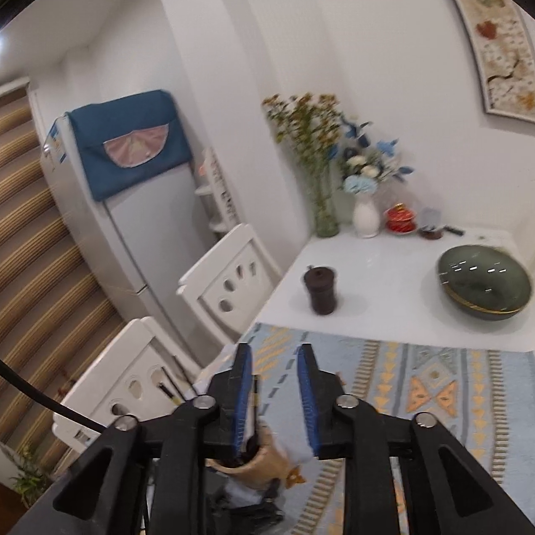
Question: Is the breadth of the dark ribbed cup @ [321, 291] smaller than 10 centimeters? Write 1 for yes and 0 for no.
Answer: 1

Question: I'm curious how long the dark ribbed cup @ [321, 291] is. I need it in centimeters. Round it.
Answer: 12 centimeters

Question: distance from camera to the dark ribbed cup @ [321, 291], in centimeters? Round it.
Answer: 57 centimeters

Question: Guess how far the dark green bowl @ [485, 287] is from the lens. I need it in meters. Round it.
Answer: 0.48 meters

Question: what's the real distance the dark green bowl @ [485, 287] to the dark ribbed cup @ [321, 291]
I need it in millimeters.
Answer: 430 millimeters

